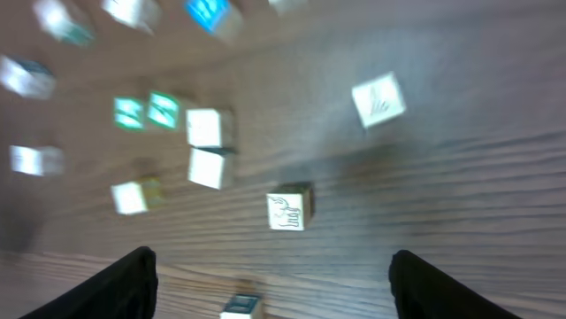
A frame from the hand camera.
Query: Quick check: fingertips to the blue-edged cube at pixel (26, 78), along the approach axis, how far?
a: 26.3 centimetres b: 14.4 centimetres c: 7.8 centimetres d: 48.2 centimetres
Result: a: 26.3 centimetres
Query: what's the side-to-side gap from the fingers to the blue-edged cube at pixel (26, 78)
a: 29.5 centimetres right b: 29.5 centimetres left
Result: b: 29.5 centimetres left
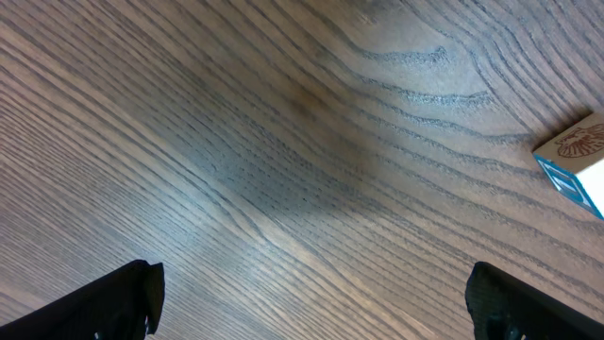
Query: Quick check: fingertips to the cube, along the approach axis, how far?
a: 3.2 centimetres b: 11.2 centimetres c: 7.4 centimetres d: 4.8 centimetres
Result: d: 4.8 centimetres
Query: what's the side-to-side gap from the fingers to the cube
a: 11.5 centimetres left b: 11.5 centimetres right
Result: b: 11.5 centimetres right
